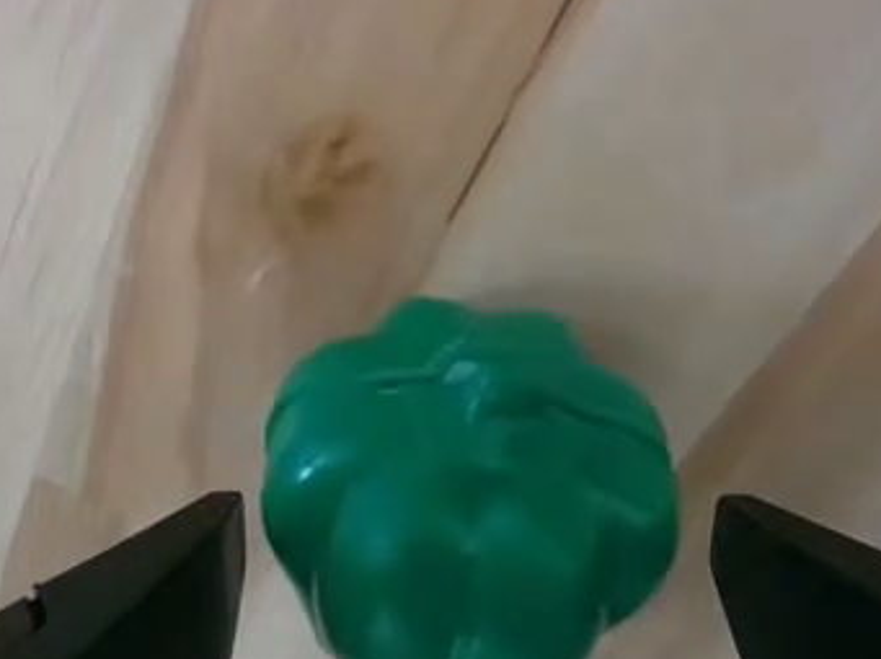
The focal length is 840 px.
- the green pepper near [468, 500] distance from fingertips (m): 0.016
